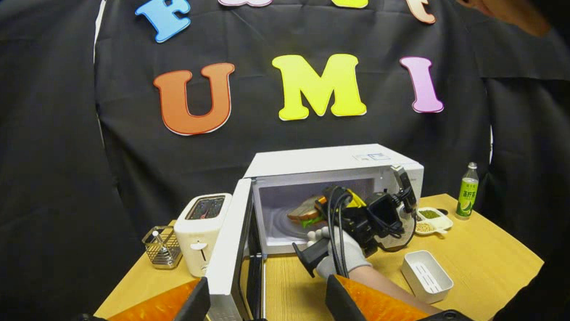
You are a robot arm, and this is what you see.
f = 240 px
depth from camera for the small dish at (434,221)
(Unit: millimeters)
Somewhere near 614 mm.

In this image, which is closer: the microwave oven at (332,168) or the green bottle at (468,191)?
The microwave oven is the nearer one.

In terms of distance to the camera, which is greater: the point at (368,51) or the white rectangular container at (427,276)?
The point at (368,51) is further.

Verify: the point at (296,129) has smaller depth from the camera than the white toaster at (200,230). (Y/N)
N

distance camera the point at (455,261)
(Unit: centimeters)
Depth: 42.0 cm.

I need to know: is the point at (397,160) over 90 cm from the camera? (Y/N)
N

